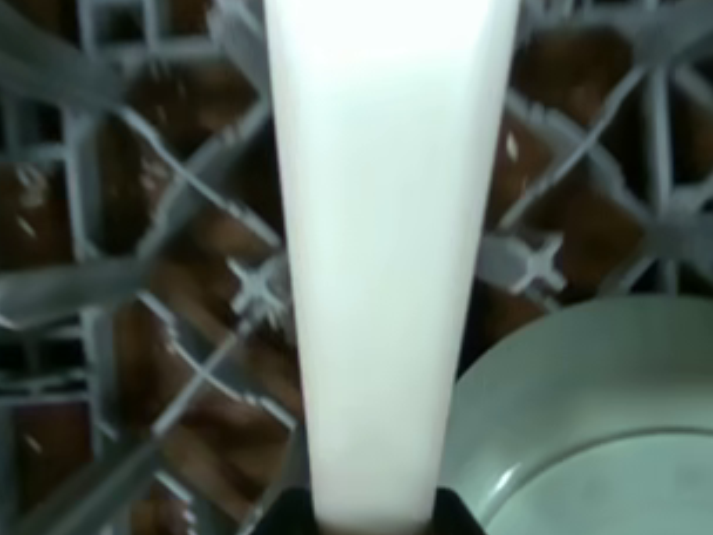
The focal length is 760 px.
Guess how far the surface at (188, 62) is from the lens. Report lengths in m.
0.221

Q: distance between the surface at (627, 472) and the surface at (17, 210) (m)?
0.182

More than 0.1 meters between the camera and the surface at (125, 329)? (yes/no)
yes

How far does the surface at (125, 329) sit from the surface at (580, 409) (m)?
0.142

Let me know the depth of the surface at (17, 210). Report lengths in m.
0.225

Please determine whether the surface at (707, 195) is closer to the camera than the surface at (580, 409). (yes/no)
no

